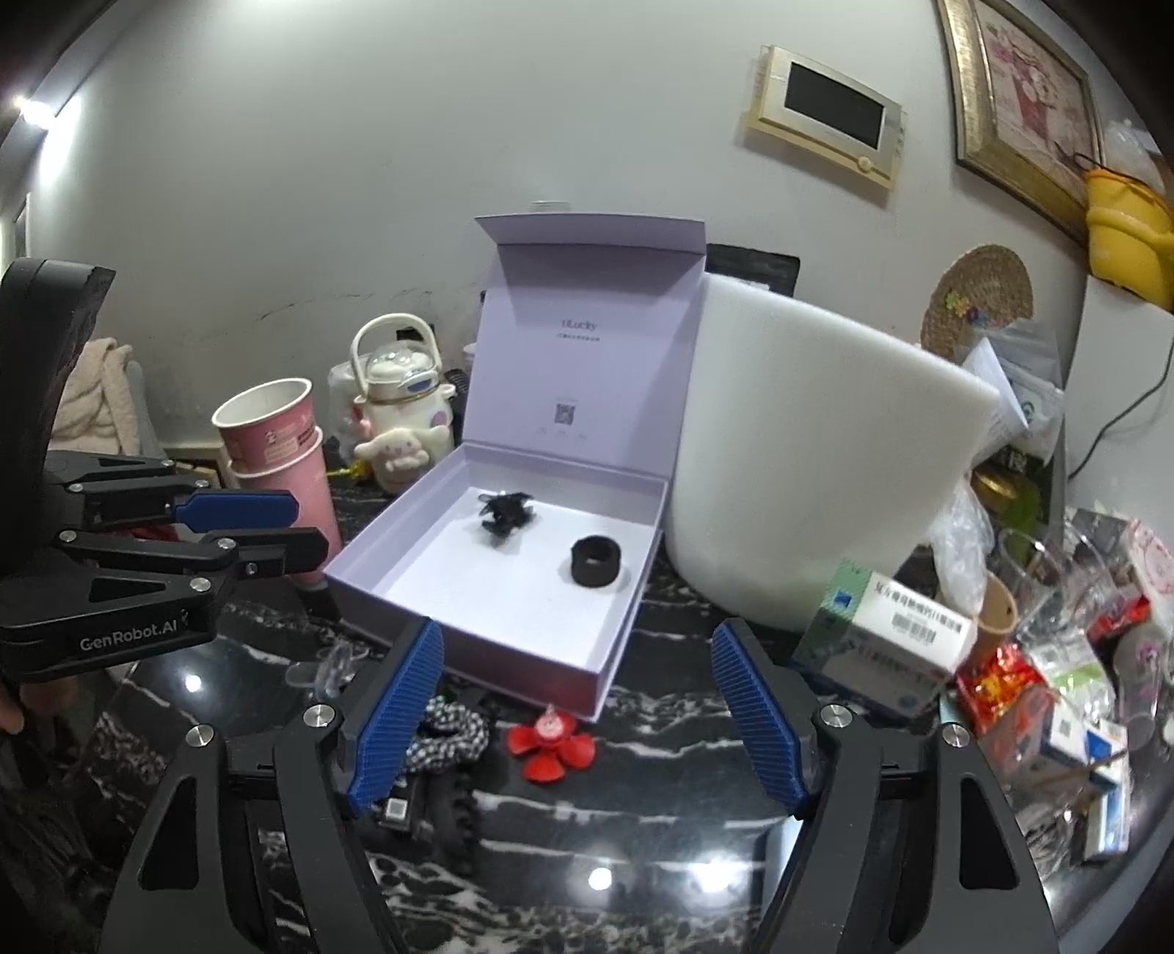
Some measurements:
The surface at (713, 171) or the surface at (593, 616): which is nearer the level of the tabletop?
the surface at (593, 616)
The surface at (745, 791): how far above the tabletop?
about 0 millimeters
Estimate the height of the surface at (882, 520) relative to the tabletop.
about 130 millimeters
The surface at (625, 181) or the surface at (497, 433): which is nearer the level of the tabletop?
the surface at (497, 433)
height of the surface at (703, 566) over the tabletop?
about 29 millimeters
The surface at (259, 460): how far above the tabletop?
about 144 millimeters
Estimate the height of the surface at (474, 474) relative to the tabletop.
about 22 millimeters
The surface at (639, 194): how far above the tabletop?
about 332 millimeters
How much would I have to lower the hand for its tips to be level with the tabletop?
about 175 millimeters
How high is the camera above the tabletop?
about 279 millimeters
